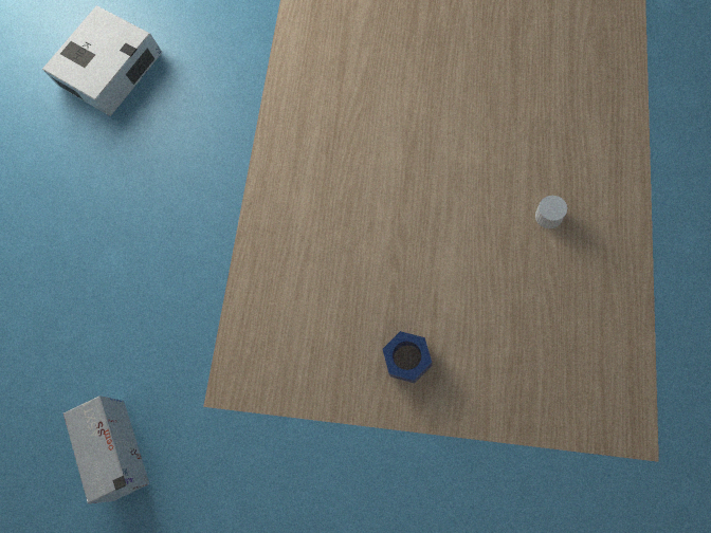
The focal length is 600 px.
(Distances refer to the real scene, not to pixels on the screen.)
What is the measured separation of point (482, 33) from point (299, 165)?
0.657 ft

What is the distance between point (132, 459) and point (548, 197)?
1.199 feet

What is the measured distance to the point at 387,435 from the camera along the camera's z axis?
43.6 centimetres

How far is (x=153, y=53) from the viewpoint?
55.9 cm

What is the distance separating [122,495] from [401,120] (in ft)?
1.21

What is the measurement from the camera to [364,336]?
46.0 centimetres

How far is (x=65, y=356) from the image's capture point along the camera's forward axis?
48.5cm

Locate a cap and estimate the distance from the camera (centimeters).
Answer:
(550, 212), 45.6 centimeters

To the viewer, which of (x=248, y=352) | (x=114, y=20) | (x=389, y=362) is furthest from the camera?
(x=114, y=20)

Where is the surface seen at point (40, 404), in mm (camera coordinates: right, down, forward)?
(-250, 110, 475)

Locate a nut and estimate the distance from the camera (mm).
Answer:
[400, 343], 440 mm

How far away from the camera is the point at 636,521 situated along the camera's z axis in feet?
1.31

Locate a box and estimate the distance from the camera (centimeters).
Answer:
(103, 60), 53.8 centimeters

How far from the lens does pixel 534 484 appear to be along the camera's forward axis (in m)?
0.41

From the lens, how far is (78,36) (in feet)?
1.81

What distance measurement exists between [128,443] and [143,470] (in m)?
0.02

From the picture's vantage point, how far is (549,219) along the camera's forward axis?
45.4cm

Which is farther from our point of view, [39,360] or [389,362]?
[39,360]

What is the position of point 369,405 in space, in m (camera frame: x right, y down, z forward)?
(0.010, 0.103, 0.444)
